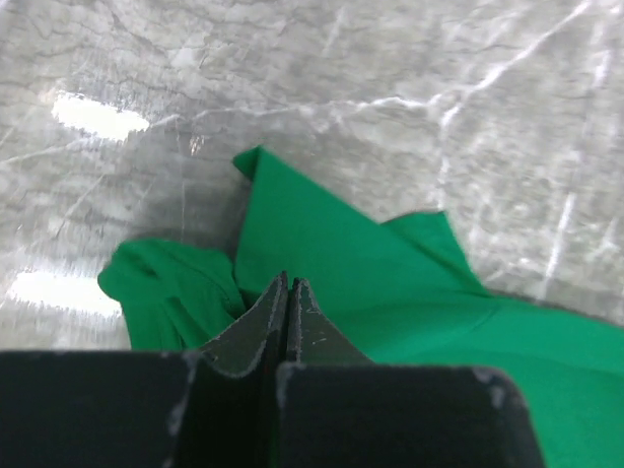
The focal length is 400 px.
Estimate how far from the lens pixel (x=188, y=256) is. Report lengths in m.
0.219m
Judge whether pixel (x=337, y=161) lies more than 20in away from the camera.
no
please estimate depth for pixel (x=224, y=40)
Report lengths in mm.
208mm
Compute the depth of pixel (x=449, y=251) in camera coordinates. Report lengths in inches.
11.4in
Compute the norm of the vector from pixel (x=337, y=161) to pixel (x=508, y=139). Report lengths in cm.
13.7cm
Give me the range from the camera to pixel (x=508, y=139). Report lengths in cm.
28.8cm
